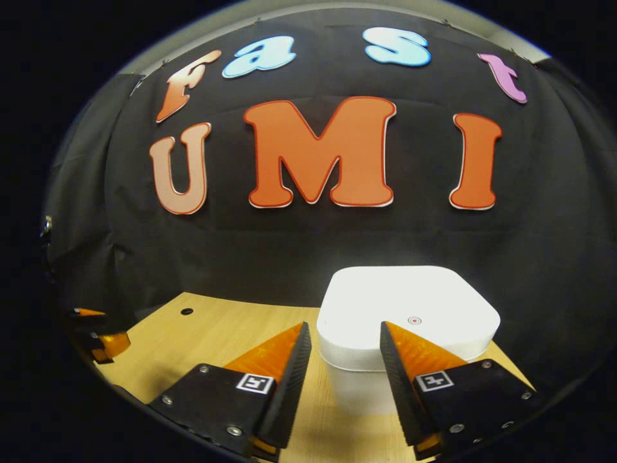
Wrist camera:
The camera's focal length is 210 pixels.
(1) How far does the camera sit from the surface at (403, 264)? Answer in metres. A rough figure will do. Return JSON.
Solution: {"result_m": 0.49}
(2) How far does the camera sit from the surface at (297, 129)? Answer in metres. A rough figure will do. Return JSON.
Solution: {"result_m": 0.40}
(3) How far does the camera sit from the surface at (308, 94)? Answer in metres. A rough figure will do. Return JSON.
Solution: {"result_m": 0.37}
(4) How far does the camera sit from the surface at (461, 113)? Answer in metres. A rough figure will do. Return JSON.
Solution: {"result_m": 0.32}
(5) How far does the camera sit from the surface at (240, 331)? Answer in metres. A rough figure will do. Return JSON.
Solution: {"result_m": 0.48}
